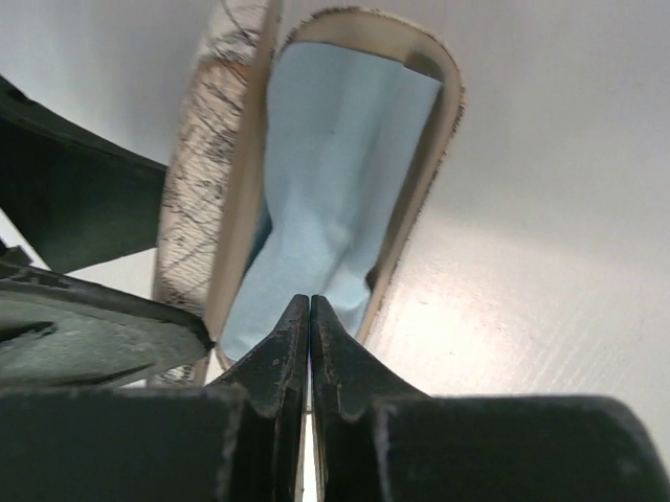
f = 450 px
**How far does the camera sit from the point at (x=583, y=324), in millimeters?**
Approx. 170 mm.

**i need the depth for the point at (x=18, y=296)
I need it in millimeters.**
Approx. 94 mm.

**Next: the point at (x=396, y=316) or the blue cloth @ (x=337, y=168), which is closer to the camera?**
The blue cloth @ (x=337, y=168).

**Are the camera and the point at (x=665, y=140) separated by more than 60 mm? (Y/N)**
Y.

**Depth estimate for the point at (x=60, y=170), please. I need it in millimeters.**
Approx. 148 mm.

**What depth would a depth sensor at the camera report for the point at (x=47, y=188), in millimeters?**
Approx. 151 mm.

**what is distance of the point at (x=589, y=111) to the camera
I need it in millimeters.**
Approx. 146 mm.

